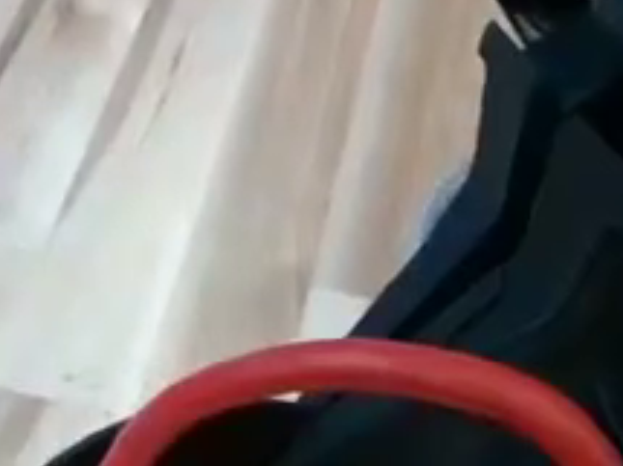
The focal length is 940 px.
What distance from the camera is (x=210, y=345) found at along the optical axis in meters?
0.315

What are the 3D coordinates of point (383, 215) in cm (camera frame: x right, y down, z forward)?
(2.7, -0.6, 34.5)

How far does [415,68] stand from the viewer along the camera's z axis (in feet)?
1.260

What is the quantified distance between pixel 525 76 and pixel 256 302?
0.198 meters

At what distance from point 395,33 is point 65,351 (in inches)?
7.19

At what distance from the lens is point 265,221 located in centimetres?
34.1

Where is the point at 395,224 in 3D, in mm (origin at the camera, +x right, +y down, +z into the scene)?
(32, -3, 343)

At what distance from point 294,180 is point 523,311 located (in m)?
0.233

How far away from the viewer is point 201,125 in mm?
362

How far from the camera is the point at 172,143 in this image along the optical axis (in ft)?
1.172

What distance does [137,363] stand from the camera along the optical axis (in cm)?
31.1

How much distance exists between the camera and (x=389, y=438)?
0.130 meters

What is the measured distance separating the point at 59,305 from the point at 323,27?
155 mm

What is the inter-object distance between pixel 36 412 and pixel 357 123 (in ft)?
0.505

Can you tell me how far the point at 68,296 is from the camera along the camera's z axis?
0.323m

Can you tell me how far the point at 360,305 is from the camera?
0.325m

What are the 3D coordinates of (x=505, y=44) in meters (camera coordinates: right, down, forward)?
(0.031, -0.030, 0.146)
